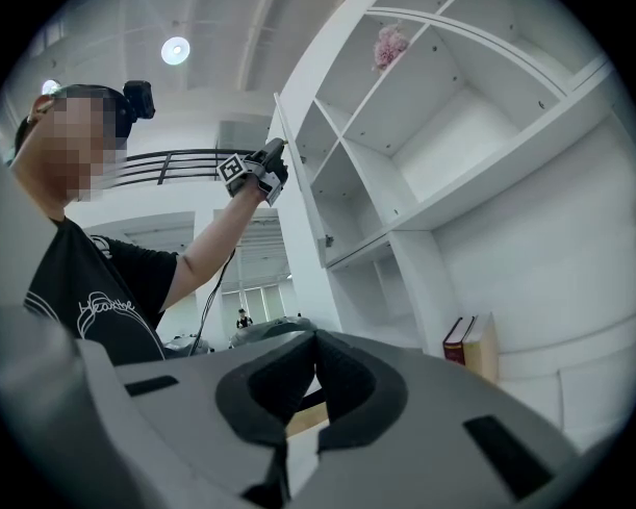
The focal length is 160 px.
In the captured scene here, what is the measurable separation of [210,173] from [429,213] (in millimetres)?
2796

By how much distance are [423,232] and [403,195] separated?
12.3 centimetres

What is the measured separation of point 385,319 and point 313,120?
2.946ft

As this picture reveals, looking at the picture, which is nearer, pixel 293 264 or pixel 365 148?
pixel 365 148

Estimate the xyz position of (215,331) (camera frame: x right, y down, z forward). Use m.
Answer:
(-0.885, 0.674, 1.144)

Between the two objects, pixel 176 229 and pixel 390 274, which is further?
pixel 176 229

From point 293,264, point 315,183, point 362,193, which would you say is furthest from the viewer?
point 293,264

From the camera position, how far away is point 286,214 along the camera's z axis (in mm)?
1613

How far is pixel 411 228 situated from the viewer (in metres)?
0.338

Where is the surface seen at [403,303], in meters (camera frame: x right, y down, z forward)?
(0.319, 0.183, 0.534)

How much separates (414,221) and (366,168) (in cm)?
19.0

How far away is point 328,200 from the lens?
662 mm

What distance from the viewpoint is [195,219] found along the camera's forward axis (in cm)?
142.1

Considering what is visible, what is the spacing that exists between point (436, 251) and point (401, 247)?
18.6cm

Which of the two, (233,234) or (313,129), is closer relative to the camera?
(233,234)

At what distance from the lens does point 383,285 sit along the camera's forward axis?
23.75 inches

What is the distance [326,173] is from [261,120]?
3.763m

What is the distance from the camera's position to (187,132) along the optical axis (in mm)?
2146

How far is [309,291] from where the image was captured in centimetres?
126.9

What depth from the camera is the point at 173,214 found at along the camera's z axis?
136.7 centimetres

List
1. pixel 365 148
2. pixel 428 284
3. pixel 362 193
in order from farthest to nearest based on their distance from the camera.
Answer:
pixel 362 193 → pixel 365 148 → pixel 428 284

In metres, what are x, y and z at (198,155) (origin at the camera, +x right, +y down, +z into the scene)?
(-1.997, -1.661, 1.981)

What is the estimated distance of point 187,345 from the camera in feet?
1.957
